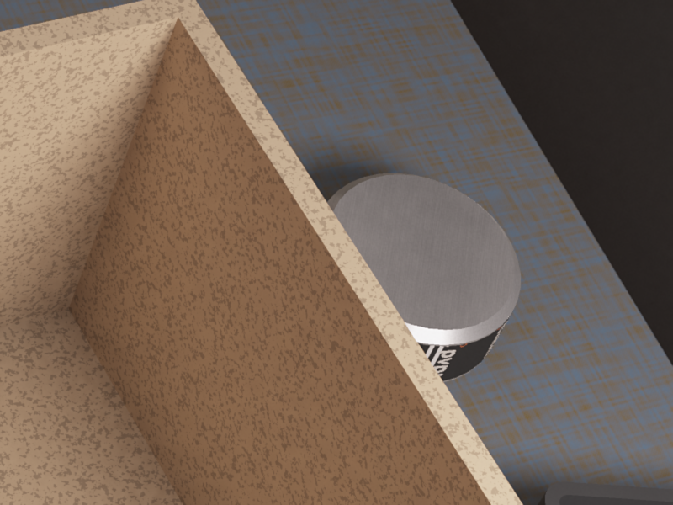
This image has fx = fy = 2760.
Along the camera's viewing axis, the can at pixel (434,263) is 108.5 cm out.
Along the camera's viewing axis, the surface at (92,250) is 102.9 cm out.
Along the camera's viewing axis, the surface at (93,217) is 101.3 cm out.
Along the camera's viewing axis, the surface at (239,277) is 94.3 cm out.
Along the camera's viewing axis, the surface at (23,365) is 103.5 cm out.
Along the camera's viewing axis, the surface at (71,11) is 115.9 cm out.
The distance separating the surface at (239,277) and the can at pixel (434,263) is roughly 15.9 cm.
